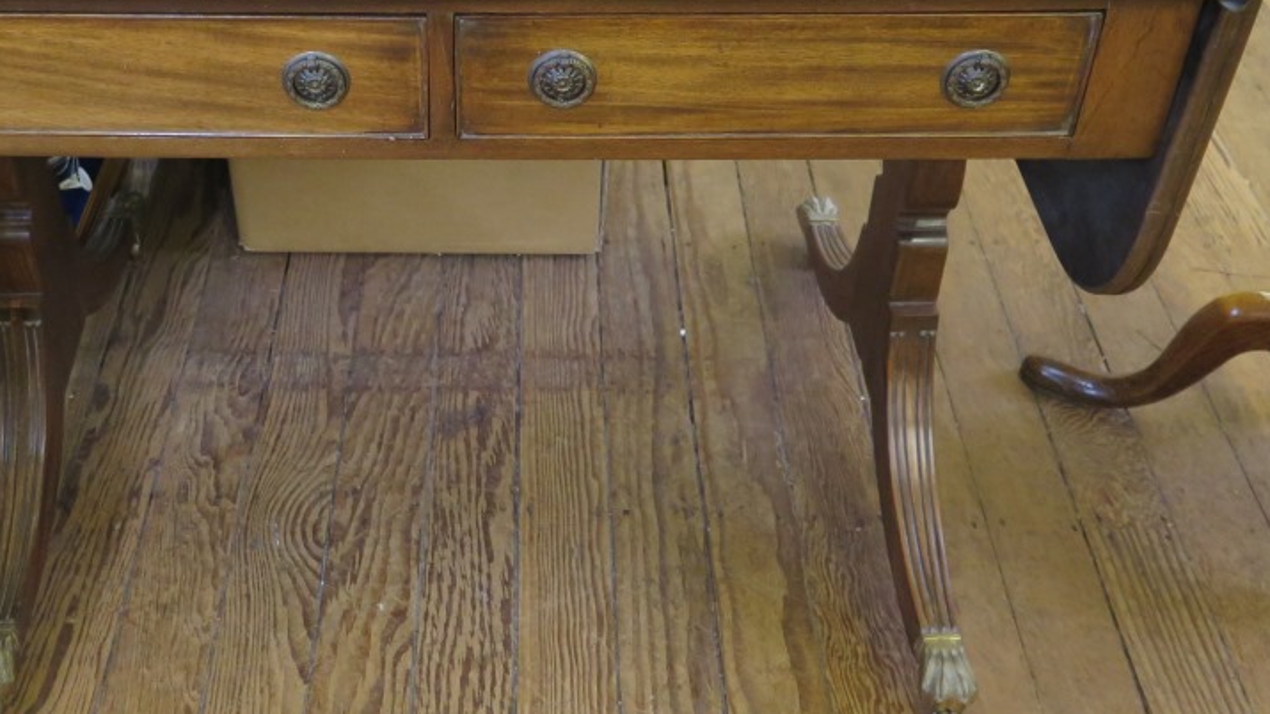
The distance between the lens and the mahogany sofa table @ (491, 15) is 1.4 m.
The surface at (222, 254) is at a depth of 2.2 m.
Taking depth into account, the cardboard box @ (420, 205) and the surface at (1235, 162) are 0.8 m apart.
